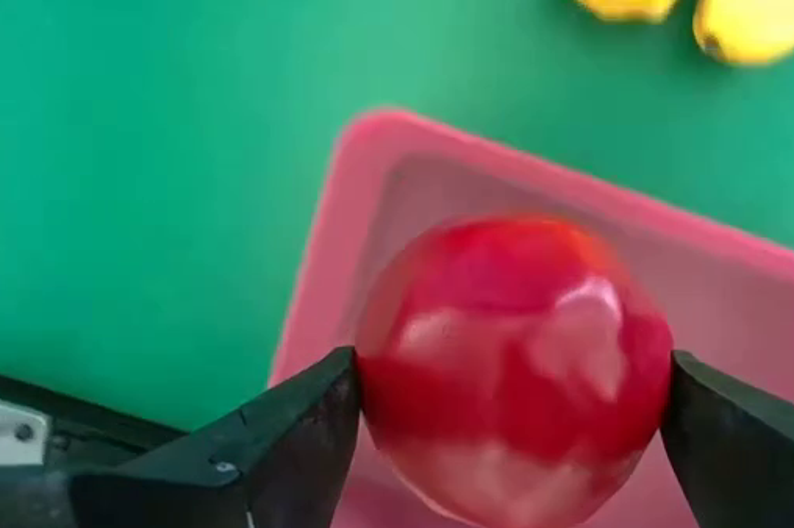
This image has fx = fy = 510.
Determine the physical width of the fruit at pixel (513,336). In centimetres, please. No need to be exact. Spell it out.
six centimetres
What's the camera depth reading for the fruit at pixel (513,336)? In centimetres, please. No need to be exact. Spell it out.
nine centimetres
